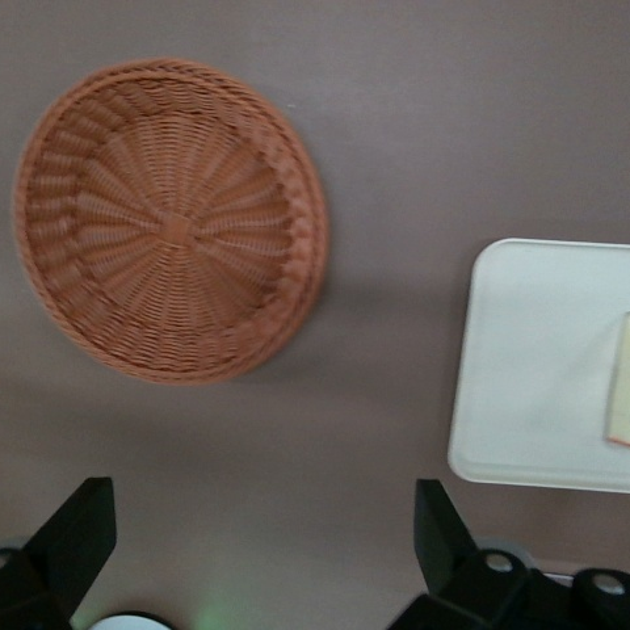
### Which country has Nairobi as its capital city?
Kenya

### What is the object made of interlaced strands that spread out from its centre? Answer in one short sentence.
It is a wicker basket.

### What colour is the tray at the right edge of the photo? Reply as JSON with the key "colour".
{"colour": "white"}

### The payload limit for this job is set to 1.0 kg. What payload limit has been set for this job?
1.0 kg

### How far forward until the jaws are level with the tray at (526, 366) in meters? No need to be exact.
0.36

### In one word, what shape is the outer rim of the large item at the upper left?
Round

